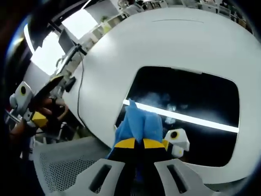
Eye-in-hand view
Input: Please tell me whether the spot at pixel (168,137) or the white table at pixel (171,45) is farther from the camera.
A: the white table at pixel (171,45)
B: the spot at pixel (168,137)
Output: A: the white table at pixel (171,45)
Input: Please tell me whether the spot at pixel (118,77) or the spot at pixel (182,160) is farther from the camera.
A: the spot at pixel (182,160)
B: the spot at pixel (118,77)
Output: B: the spot at pixel (118,77)
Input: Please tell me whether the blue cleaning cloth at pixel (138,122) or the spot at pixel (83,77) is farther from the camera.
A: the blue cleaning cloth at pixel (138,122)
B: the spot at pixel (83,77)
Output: B: the spot at pixel (83,77)
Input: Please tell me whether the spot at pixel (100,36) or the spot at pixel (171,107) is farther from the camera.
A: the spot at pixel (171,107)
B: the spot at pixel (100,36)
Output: B: the spot at pixel (100,36)
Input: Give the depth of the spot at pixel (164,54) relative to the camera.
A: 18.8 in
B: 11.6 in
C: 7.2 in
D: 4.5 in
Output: C: 7.2 in
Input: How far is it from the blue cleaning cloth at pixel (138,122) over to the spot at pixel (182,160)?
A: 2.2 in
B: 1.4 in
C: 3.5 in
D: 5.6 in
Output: C: 3.5 in
